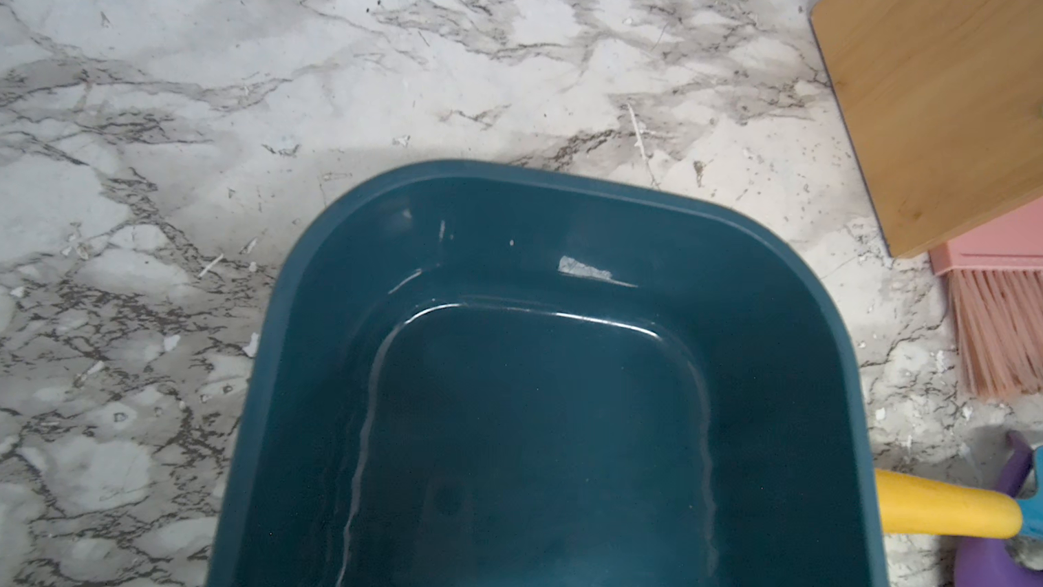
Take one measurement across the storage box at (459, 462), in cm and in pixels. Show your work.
Actual size ≈ 16.7 cm
Edges: (232, 462), (871, 462)
Size in the image = 871 - 232 = 639 px
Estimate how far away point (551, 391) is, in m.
0.18
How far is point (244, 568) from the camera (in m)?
0.10
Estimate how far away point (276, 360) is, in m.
0.11
